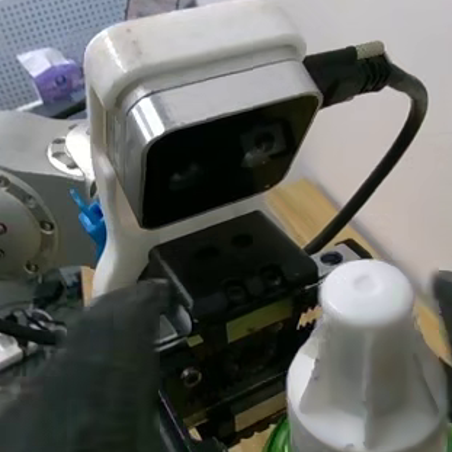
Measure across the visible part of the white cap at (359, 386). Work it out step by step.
Physical size ≈ 2.7 cm
Opposite edges: (287, 386), (445, 386)
Size in the image = 445 - 287 = 158 px
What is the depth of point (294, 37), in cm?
12.4
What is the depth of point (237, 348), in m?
0.143
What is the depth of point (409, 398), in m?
0.091
